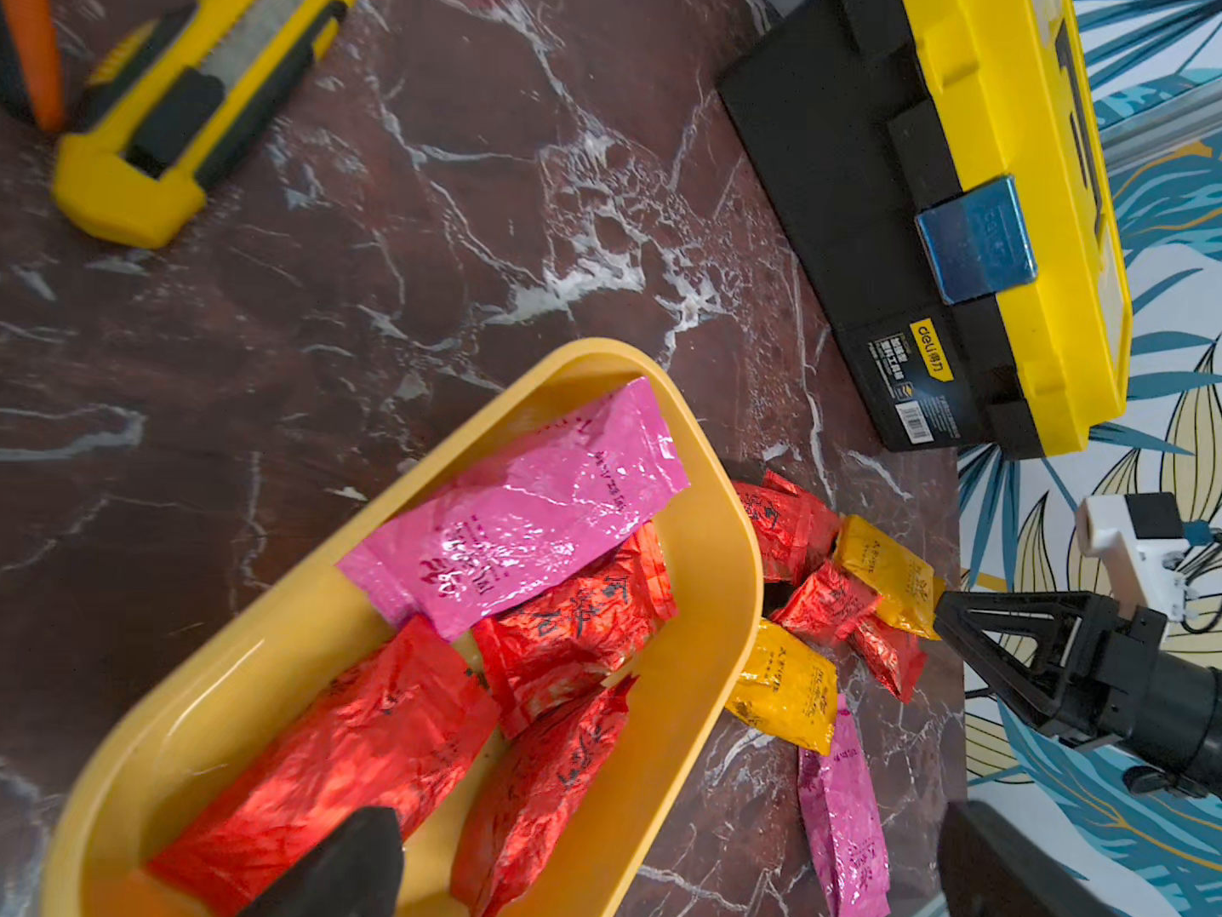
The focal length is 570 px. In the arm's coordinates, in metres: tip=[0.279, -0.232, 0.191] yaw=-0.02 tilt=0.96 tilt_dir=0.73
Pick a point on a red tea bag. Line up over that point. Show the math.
Red tea bag: pixel (384, 744)
Where the gripper would land: (359, 697)
Gap right in the picture ≈ 0.007 m
Gap up in the picture ≈ -0.015 m
Picture right, in the arm's axes = (cos(yaw), sin(yaw)) = (cos(-0.02), sin(-0.02)) = (1.000, -0.020)
Picture up, in the arm's axes = (-sin(yaw), cos(yaw)) = (0.020, 1.000)
Move = gap right × picture right + gap up × picture up = 0.007 × (1.000, -0.020) + (-0.015) × (0.020, 1.000) = (0.007, -0.015) m
Target = tip + move = (0.279, -0.232) + (0.007, -0.015) = (0.286, -0.247) m
Distance to move = √(0.007² + (-0.015)²) = 0.017 m
Lined up before moving (within 0.02 m)? 0.017 < 0.02, so yes
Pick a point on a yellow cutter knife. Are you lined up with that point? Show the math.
Yellow cutter knife: pixel (185, 91)
Where the gripper would land: (359, 697)
Gap right in the picture ≈ -0.060 m
Gap up in the picture ≈ 0.183 m
Picture right, in the arm's axes = (cos(yaw), sin(yaw)) = (cos(-0.02), sin(-0.02)) = (1.000, -0.020)
Picture up, in the arm's axes = (-sin(yaw), cos(yaw)) = (0.020, 1.000)
Move = gap right × picture right + gap up × picture up = -0.060 × (1.000, -0.020) + 0.183 × (0.020, 1.000) = (-0.056, 0.184) m
Target = tip + move = (0.279, -0.232) + (-0.056, 0.184) = (0.223, -0.048) m
Distance to move = √((-0.056)² + 0.184²) = 0.192 m
Lined up (within 0.02 m)? 0.192 ≥ 0.02, so no
